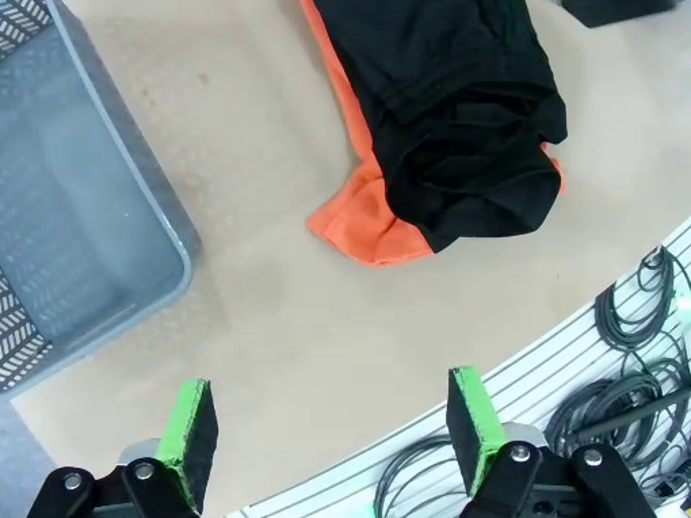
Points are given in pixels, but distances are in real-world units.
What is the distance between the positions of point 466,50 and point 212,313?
1.087ft

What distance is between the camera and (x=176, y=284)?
34.4 cm

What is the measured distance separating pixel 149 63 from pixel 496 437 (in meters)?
0.442

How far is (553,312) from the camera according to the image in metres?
0.518

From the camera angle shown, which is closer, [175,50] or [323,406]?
[175,50]

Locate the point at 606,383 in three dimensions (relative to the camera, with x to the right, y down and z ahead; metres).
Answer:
(0.425, 0.205, 0.706)

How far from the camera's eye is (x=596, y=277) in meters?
0.520

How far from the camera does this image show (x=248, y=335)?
0.470 metres

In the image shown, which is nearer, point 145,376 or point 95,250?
point 95,250

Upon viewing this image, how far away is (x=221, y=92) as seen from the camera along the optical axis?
16.88 inches

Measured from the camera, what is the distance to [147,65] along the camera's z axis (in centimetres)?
41.4

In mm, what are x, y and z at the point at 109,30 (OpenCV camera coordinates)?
(-229, -220, 401)

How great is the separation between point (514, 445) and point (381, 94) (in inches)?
12.65

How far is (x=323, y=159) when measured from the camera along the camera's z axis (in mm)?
453

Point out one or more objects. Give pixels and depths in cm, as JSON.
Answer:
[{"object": "bottoms", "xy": [450, 84], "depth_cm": 36.8}]

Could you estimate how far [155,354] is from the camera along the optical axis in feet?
1.506

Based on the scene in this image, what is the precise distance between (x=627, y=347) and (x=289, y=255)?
58.6 cm

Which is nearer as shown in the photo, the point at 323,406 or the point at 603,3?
the point at 603,3
